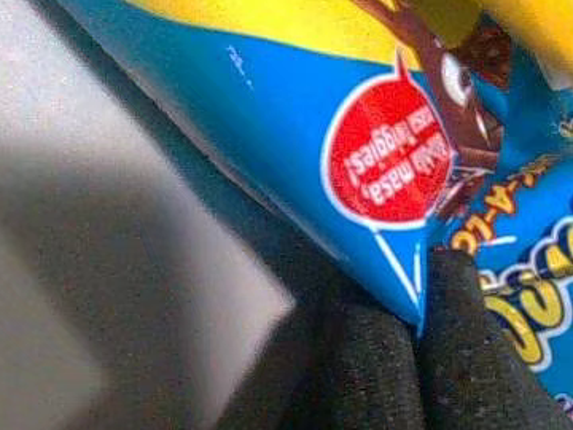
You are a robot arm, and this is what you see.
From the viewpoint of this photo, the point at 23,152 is nine centimetres away.
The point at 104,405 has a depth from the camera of eight centimetres.
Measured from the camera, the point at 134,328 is eight centimetres away.
